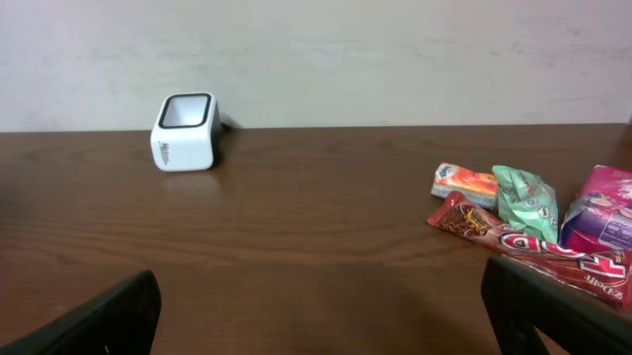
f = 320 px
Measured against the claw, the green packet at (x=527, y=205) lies right.
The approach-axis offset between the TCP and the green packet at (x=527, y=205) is 221 millimeters.
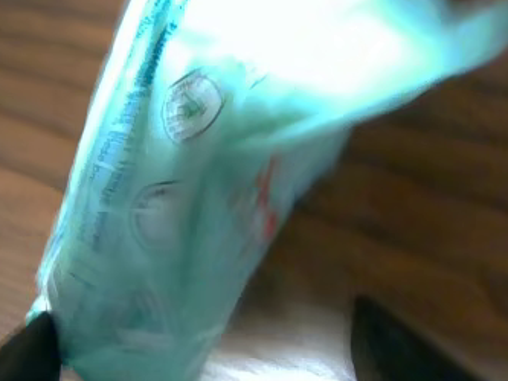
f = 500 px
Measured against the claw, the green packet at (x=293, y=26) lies right.
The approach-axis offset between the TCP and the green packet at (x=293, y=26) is 31 millimeters.
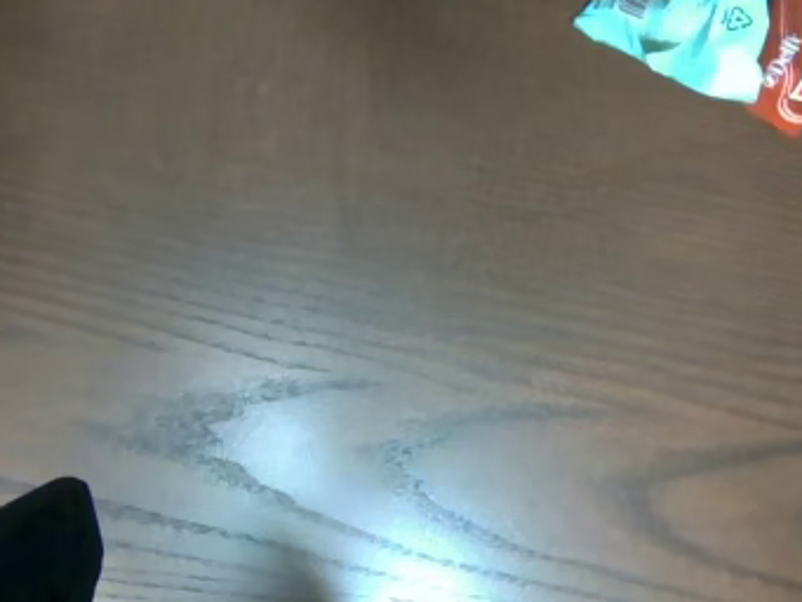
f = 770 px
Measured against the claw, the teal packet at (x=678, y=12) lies right.
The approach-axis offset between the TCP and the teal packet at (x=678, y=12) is 235 millimeters.
